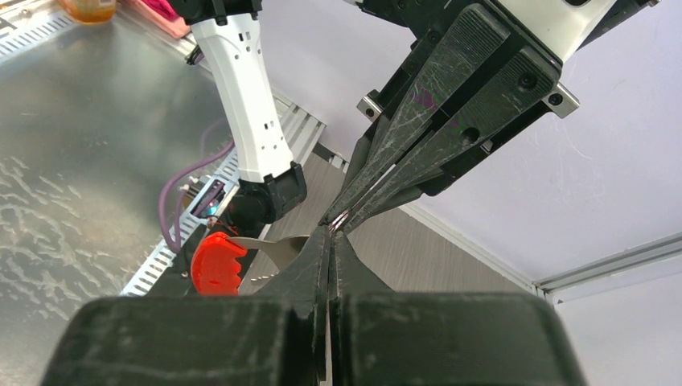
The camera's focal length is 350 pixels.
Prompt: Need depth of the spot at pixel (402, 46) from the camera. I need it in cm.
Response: around 61.3 centimeters

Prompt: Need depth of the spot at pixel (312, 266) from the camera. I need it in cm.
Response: around 10.1 centimeters

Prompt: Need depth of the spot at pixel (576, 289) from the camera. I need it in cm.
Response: around 86.3 centimeters

